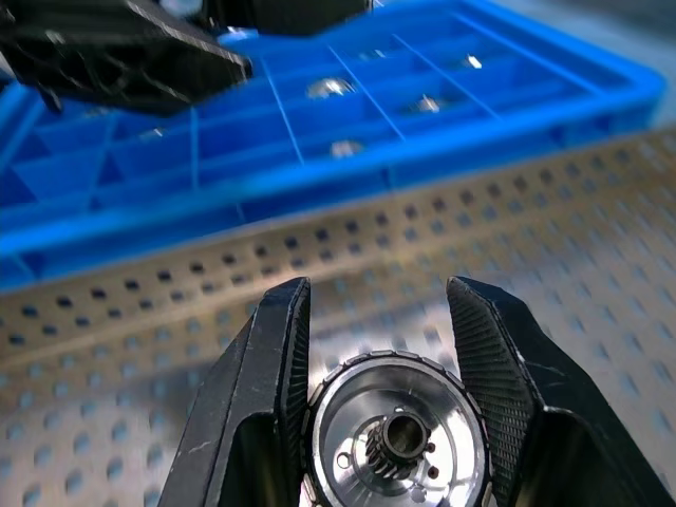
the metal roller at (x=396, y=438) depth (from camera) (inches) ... 3.1
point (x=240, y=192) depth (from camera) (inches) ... 7.0
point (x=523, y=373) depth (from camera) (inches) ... 2.6
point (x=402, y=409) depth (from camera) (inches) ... 3.4
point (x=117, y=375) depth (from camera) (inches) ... 7.2
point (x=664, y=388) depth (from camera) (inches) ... 6.1
